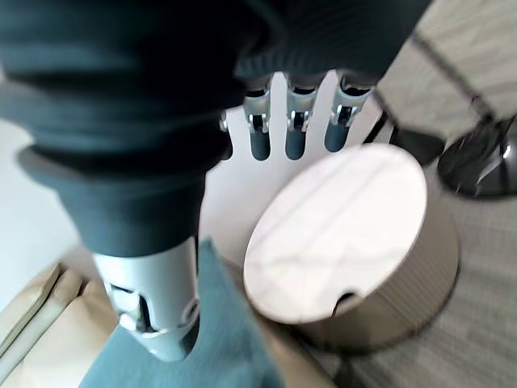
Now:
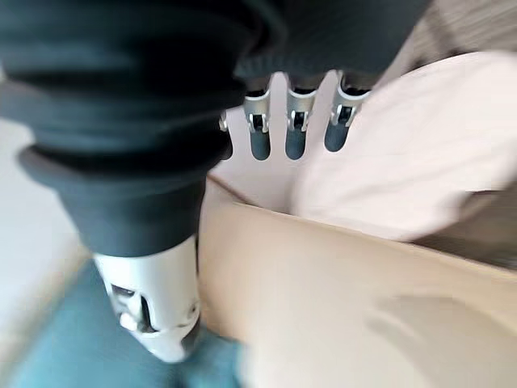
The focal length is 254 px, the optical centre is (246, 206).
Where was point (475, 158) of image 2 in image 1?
[356, 236]
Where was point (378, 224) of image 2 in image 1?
[275, 271]
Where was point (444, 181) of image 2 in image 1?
[330, 249]
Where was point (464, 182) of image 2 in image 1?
[341, 256]
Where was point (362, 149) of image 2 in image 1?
[290, 192]
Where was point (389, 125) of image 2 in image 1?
[316, 176]
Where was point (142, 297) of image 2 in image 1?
on the gripper
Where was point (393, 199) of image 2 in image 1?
[293, 251]
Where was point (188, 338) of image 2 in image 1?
on the gripper
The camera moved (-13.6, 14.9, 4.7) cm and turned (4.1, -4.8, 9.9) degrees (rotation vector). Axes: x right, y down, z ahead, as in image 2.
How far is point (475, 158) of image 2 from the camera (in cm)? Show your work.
Same point in image 1: (356, 236)
Lens distortion: small
With the camera's turn undone = (356, 236) rotated by (-4.1, 4.8, -9.9) degrees = (389, 234)
Disparity in x = 389 - 475 = -86 px
Pixels from centre = 389 - 246 = 143 px
Depth = (focal length * move right - pixels from centre * move ahead) / disparity = (254 * (-13.6) - 143 * 4.7) / (-86) = (-3454.4 - 672.1) / (-86) = -4126.5 / (-86) = 48.0 cm
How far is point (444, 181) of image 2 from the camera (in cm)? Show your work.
Same point in image 1: (330, 249)
Lens distortion: small
With the camera's turn undone = (330, 249) rotated by (-4.1, 4.8, -9.9) degrees = (364, 252)
Disparity in x = 364 - 444 = -80 px
Pixels from centre = 364 - 246 = 118 px
Depth = (focal length * move right - pixels from centre * move ahead) / disparity = (254 * (-13.6) - 118 * 4.7) / (-80) = (-3454.4 - 554.6) / (-80) = -4009 / (-80) = 50.1 cm
